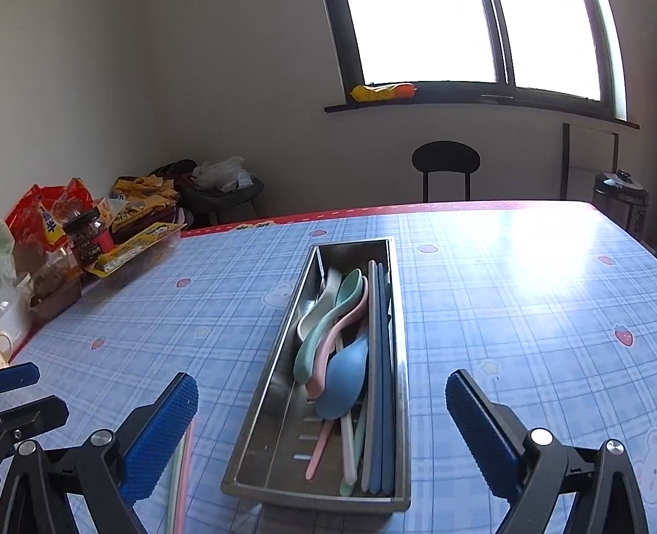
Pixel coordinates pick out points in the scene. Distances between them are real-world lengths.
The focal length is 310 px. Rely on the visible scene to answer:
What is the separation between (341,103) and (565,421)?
4.007ft

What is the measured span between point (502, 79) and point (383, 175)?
73.9 centimetres

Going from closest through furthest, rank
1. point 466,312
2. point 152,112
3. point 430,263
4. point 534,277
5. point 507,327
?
1. point 507,327
2. point 466,312
3. point 534,277
4. point 430,263
5. point 152,112

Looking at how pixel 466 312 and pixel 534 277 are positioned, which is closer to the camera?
pixel 466 312

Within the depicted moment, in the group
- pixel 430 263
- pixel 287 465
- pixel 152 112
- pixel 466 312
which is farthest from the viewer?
pixel 152 112

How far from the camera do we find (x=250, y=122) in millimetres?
1172

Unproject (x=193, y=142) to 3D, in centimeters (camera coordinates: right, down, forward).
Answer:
(-61.1, -57.7, 123.2)

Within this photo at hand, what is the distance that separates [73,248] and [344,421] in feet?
2.07

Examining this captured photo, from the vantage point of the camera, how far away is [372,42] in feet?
3.42

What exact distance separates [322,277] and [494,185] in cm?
113.2

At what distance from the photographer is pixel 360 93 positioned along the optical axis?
3.502ft

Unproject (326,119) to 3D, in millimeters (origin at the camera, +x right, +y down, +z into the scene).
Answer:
(-6, -591, 1136)

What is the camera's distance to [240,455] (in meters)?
0.14

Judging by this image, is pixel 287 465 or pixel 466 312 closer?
pixel 287 465

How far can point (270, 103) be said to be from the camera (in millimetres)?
1129

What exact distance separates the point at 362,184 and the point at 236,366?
1095 mm

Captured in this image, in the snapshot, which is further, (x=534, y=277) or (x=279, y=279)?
(x=279, y=279)

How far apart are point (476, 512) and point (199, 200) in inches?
43.92

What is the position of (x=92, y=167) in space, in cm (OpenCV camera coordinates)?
(-83.7, -37.2, 81.9)

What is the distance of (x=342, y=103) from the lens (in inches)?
43.27

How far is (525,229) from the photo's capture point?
1.310 feet

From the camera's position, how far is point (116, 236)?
77.3 centimetres

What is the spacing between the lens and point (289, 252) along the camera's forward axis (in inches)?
17.68
